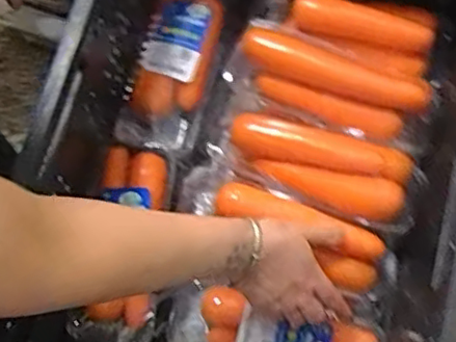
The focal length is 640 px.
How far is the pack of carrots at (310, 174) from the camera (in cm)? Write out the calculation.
Edges: (229, 142), (405, 193)
True span ≈ 19.9 cm
Apparent span = sqrt((405 - 229)^2 + (193 - 142)^2) = 183 px
Distance = focal length * true span / apparent span = 640 * 19.9 / 183 = 69.6 cm
